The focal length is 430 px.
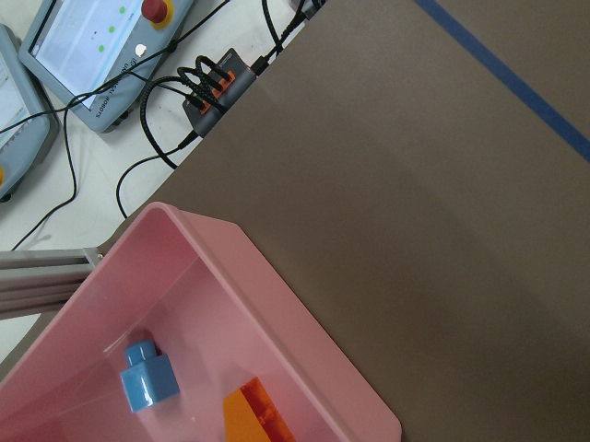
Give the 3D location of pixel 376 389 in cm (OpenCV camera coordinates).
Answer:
(6.2, 13.2, 33.0)

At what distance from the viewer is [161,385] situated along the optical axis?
15.13 inches

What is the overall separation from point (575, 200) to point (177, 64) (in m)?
0.47

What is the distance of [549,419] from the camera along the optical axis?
286 mm

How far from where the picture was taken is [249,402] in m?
0.34

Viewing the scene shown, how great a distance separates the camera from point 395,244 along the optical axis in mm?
329

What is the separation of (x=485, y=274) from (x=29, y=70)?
66.8 centimetres

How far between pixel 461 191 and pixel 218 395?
0.884 ft

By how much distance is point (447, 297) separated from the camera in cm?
31.4

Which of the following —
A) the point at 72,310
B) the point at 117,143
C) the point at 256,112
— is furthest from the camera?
the point at 117,143

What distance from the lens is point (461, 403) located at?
30.7cm

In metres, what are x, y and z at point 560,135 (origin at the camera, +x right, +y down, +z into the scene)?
(0.180, -0.057, 0.291)

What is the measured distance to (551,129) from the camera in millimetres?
293

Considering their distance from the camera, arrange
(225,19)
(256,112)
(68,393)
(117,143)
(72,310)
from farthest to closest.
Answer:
(117,143) → (225,19) → (68,393) → (256,112) → (72,310)

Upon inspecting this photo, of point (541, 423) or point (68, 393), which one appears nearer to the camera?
point (541, 423)

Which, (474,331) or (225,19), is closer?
(474,331)

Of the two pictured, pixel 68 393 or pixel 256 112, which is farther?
pixel 68 393

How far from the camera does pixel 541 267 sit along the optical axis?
0.29 meters

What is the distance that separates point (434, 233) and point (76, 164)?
51.7 centimetres

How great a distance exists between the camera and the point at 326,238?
0.35 metres

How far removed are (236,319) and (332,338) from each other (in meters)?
0.09

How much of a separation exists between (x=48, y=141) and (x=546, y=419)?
26.27 inches

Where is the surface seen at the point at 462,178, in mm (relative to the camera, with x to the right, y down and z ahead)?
(122, -30, 313)
